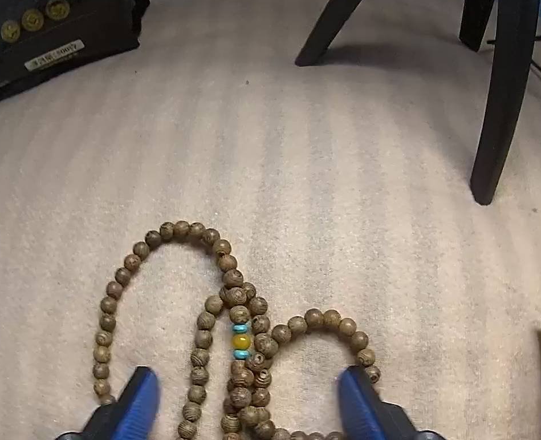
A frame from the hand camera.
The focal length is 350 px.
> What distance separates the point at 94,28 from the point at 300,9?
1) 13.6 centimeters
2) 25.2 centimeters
1)
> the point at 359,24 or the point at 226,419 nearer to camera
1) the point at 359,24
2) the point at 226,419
2)
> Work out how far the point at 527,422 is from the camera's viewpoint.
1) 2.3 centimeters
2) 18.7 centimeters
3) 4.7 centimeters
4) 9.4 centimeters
4)
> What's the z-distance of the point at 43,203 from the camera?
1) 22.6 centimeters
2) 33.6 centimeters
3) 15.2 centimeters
3)
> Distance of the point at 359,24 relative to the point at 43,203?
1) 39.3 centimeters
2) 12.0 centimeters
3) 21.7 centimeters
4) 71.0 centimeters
3)
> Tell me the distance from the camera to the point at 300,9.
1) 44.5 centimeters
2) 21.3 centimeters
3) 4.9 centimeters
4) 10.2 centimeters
2)
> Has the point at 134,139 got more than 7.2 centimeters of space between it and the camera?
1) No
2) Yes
2)
